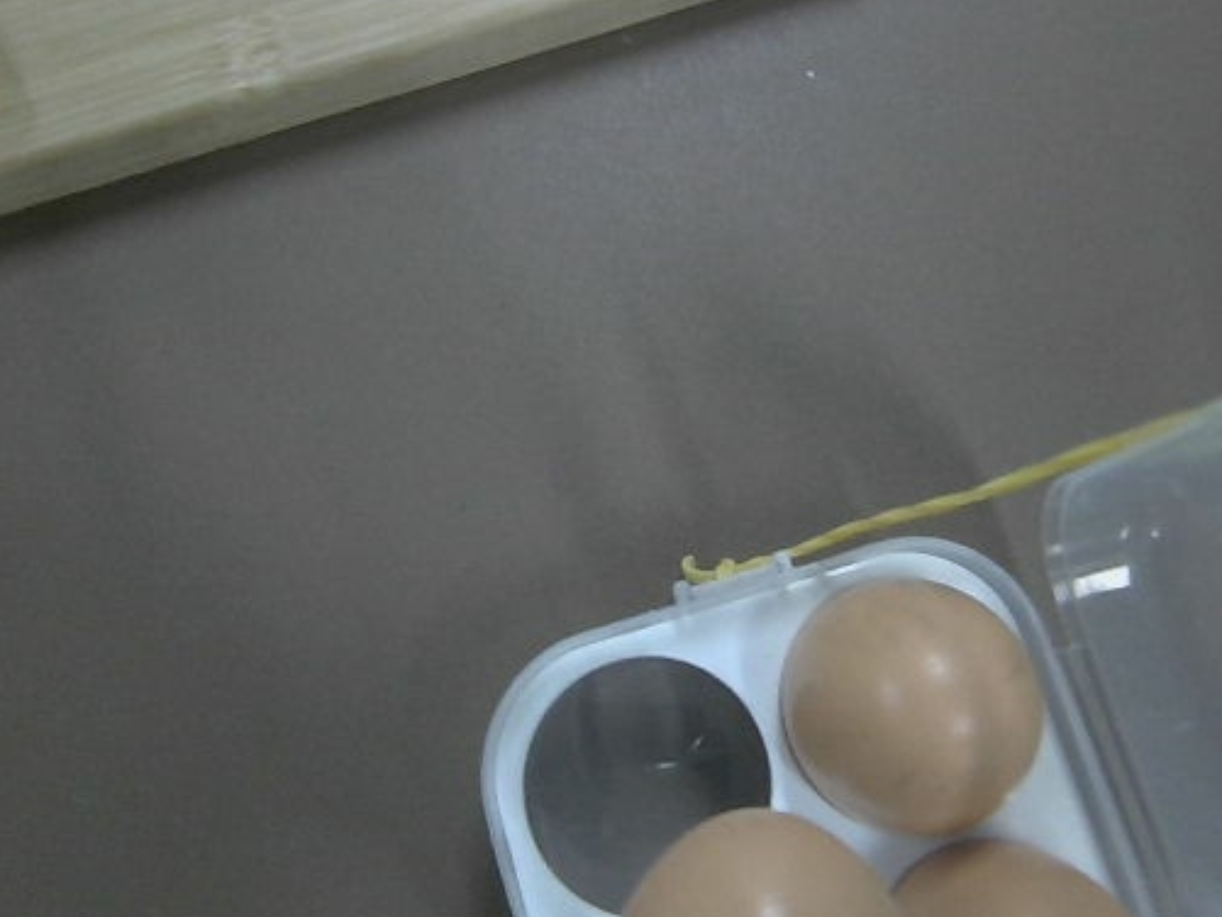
Does the egg at column 911, row 701 measure wider than 69 mm across?
Options: Yes | No
No
Please report the distance between the lens and the egg at column 911, row 701.
Options: 52 mm | 117 mm | 78 mm | 176 mm
176 mm
